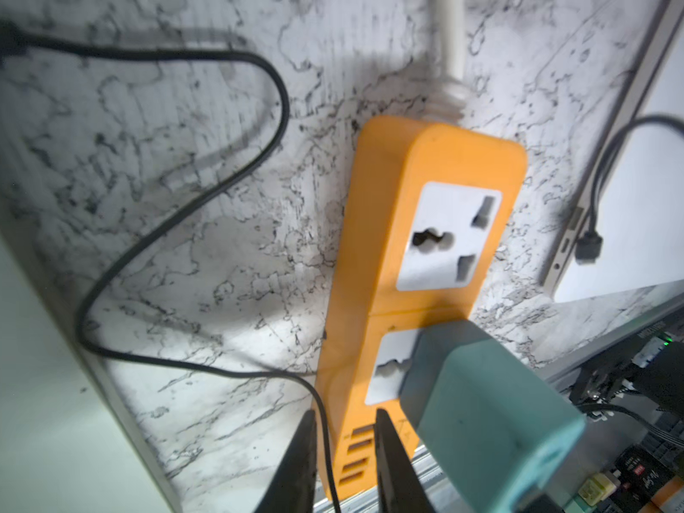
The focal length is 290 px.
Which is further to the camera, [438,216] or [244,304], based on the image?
[244,304]

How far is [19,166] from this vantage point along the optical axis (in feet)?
0.207

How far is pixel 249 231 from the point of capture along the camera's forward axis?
9.3 centimetres

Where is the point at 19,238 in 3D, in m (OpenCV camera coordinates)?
(-0.076, -0.004, 0.066)

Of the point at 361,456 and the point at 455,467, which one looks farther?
the point at 361,456

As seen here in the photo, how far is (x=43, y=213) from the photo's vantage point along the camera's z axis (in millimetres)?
69

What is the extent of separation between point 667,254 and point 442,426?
9.37 inches

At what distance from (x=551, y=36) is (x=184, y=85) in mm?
128

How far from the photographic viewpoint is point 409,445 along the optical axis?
129 millimetres

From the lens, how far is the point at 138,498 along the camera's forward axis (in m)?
0.107

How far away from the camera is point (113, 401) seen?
92 millimetres

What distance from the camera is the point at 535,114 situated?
12.2cm

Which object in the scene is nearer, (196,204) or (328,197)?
(196,204)

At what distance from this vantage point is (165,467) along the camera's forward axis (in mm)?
121

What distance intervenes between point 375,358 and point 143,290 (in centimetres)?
7.7

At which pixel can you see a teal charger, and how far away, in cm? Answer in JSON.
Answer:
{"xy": [487, 423], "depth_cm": 8.1}

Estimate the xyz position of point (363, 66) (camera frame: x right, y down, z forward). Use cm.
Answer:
(0.6, -5.2, 8.6)

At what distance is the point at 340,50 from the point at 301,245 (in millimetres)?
57
